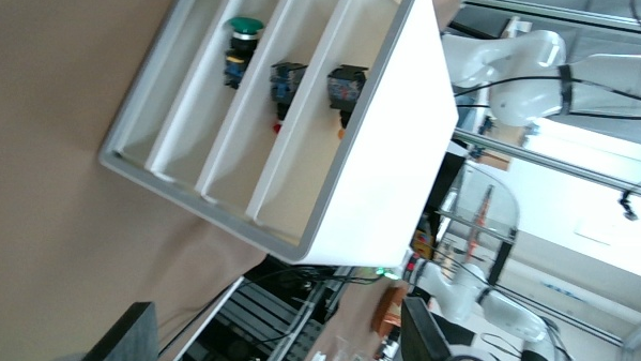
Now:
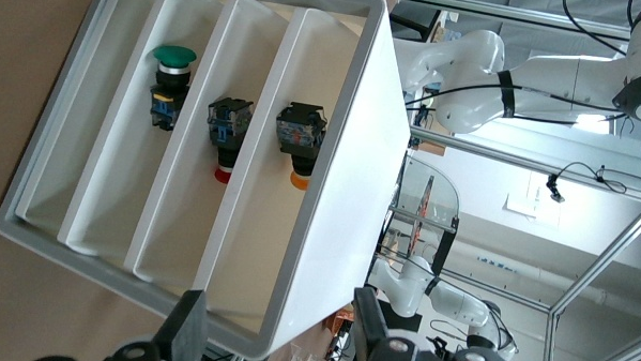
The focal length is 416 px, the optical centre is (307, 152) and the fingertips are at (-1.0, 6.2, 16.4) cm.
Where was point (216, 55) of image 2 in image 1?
[279, 23]
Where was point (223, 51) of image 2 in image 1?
[285, 21]
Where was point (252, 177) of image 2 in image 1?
[302, 127]
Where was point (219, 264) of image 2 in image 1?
[269, 196]
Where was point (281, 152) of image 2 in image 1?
[331, 108]
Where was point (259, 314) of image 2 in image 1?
[298, 235]
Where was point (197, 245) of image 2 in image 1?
[253, 183]
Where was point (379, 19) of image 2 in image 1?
out of view
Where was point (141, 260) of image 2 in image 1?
[208, 188]
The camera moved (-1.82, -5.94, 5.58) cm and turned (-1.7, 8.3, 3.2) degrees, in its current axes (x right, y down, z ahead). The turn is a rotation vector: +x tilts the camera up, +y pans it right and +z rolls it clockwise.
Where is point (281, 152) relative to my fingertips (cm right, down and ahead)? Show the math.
Match in image 1: (331, 108)
Lens distortion: small
Without the rotation = (331, 108) rotated by (1.7, -8.3, -3.2) degrees = (268, 96)
Parallax in y = 96 - 152 = -56 px
Pixels from centre = 96 - 152 = -56 px
Depth = (focal length * move down - pixels from centre * move ahead) / parallax = (416 * (-5.94) - (-56) * 5.58) / (-56) = (-2471.04 - (-312.48)) / (-56) = -2158.56 / (-56) = 38.5 cm
Right of the camera = (x - centre x) * depth / focal length = (281 - 307) * 38.5 / 416 = -2.4 cm
Down from the camera = (y - centre y) * depth / focal length = (152 - 152) * 38.5 / 416 = 0.0 cm
Offset = (right, down, depth) - fingertips = (-2.4, 0.0, 38.5) - (-1.0, 6.2, 16.4) = (-1.4, -6.2, 22.1) cm
Between the fingers? no
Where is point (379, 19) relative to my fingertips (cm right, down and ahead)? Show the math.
Match in image 1: out of view, so can't triangulate
Depth by eye ≈ 30.9 cm
Right of the camera = (x - centre x) * depth / focal length = (379 - 307) * 30.9 / 416 = 5.3 cm
Down from the camera = (y - centre y) * depth / focal length = (19 - 152) * 30.9 / 416 = -9.9 cm
Offset = (right, down, depth) - fingertips = (5.3, -9.9, 30.9) - (-1.0, 6.2, 16.4) = (6.3, -16.1, 14.5) cm
Between the fingers? no
